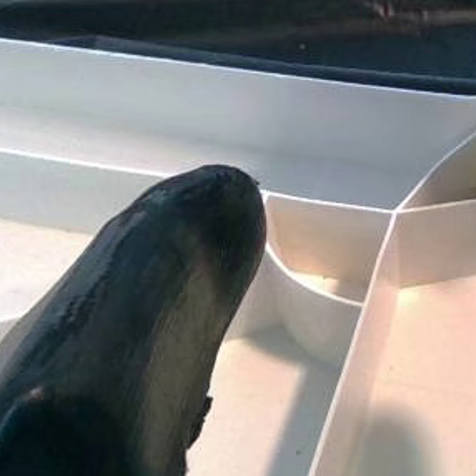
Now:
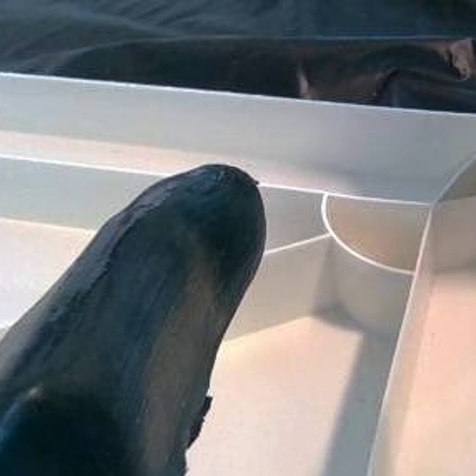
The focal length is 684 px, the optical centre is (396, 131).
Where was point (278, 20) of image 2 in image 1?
out of view
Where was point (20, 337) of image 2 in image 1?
on the gripper
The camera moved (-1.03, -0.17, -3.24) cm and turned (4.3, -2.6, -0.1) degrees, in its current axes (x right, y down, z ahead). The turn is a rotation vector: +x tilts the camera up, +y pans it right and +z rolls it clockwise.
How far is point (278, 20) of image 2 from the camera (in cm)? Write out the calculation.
In image 1: out of view, so can't triangulate
Depth by eye ≈ 42.4 cm
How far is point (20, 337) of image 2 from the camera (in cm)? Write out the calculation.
In image 1: it moves with the camera, so can't triangulate
Depth by eye ≈ 6.2 cm
